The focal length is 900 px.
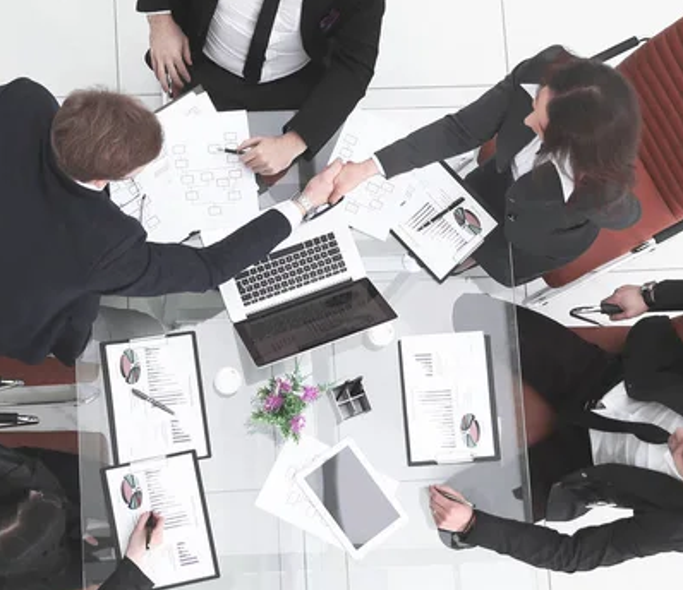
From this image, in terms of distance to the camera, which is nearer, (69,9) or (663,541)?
(663,541)

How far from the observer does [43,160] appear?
77.9 inches

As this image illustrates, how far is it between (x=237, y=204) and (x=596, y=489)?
126 cm

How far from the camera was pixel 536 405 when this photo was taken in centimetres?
274

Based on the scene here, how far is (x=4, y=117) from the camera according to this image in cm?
200

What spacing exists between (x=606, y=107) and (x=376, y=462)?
3.50 ft

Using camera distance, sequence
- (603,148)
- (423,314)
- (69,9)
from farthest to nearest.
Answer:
1. (69,9)
2. (423,314)
3. (603,148)

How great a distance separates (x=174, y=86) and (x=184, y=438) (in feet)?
3.64

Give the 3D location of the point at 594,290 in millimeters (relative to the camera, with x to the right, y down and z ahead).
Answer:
(956, -18, 3437)

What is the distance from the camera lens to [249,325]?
7.76ft

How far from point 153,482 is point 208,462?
5.8 inches

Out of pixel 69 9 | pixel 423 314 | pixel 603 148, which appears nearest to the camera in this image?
pixel 603 148

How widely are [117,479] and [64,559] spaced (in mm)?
244

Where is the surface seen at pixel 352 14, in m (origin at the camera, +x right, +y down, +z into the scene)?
(0.03, -0.81, 2.57)

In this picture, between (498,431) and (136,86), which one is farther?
(136,86)

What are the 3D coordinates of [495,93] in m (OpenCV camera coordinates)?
(0.43, -0.57, 2.53)

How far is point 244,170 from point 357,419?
75 centimetres

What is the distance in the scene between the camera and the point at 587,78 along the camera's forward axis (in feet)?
7.03

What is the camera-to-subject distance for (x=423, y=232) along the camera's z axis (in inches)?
99.8

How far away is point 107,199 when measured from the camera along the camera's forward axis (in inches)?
79.1

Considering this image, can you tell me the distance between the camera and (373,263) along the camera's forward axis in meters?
2.51

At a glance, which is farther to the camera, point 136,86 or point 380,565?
point 136,86

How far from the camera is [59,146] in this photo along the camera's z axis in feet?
6.27
